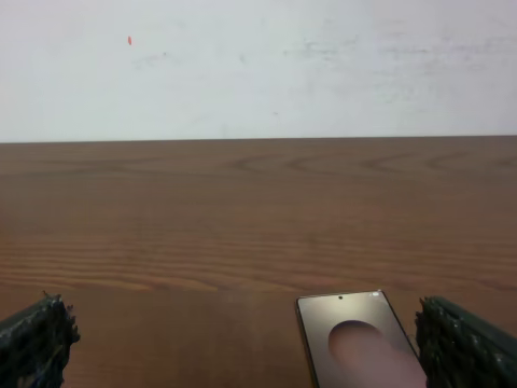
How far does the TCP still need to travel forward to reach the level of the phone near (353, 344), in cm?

11.9 cm forward.

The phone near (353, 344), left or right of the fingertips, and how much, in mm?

From here, 90 mm right.

